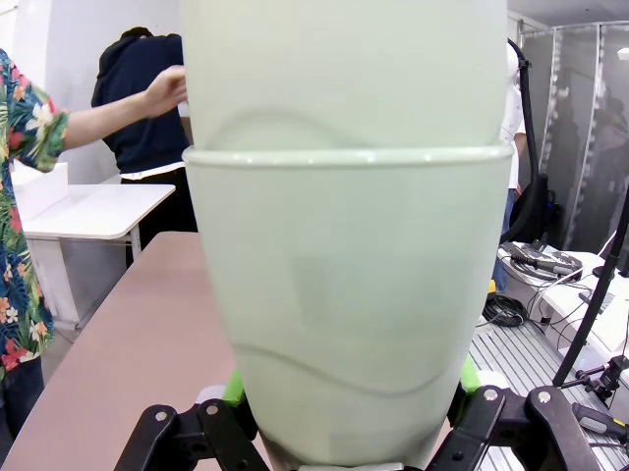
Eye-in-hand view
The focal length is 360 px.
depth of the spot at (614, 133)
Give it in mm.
2138mm.
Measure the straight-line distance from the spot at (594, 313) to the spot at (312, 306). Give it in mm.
625mm.
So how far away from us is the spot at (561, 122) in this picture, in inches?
106.2in.
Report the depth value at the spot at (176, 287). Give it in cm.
72.0cm.
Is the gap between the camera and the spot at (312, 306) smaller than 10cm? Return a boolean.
True
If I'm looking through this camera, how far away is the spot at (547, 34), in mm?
2653mm.
